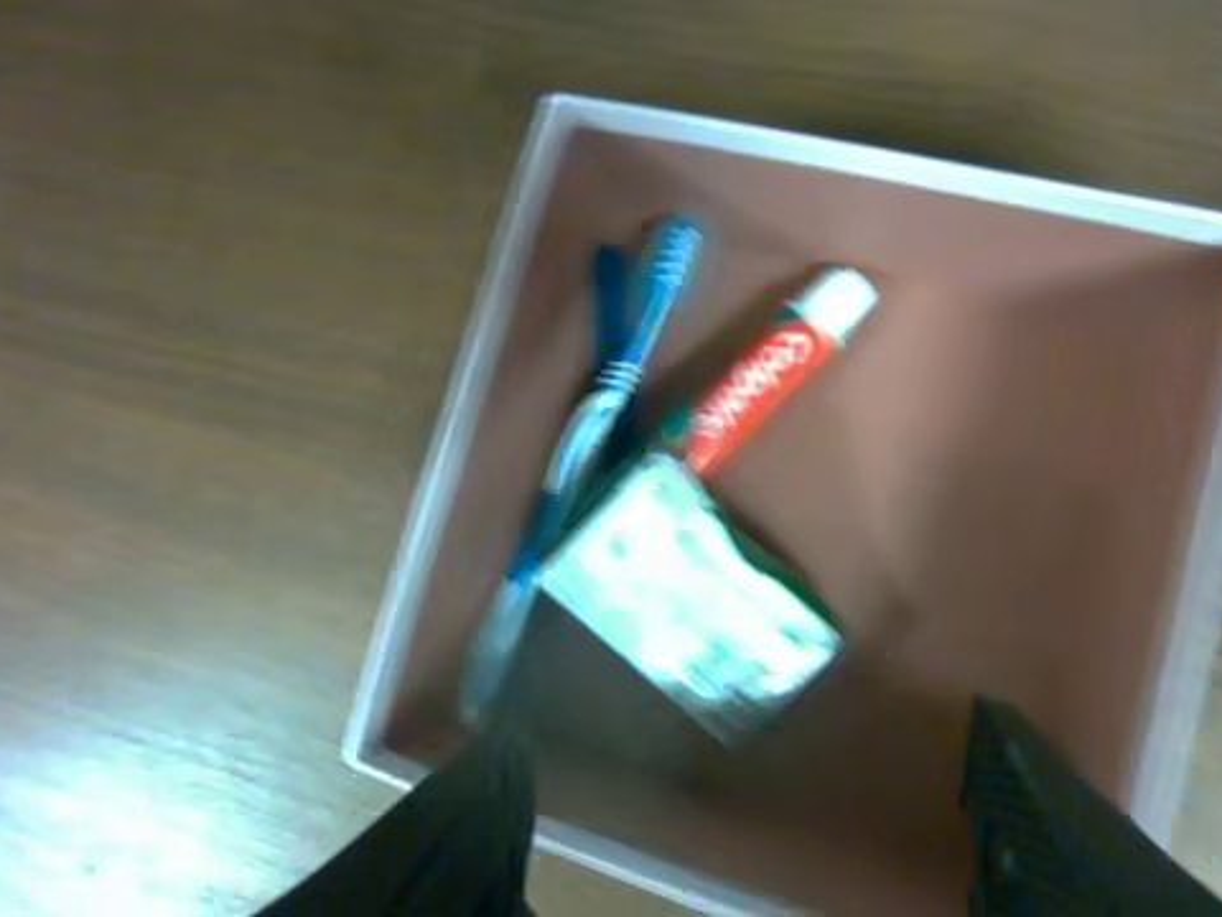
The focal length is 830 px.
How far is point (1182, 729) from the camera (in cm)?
18.4
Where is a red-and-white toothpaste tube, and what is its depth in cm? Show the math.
Location: (709, 431)
Edges: (752, 347), (795, 390)
Apparent size = √((795 - 752)² + (390 - 347)²) = 61 px
Actual size ≈ 2.1 cm
Depth = focal length · actual size / apparent size = 830 · 2.1 / 61 = 28.6 cm
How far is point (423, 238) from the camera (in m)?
0.338
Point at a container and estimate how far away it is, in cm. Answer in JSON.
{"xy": [996, 480], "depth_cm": 28.3}
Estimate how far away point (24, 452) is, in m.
0.359
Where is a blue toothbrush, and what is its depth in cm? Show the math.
Location: (675, 240)
Edges: (463, 717), (687, 220)
Apparent size = √((687 - 463)² + (717 - 220)²) = 545 px
Actual size ≈ 18.5 cm
Depth = focal length · actual size / apparent size = 830 · 18.5 / 545 = 28.2 cm
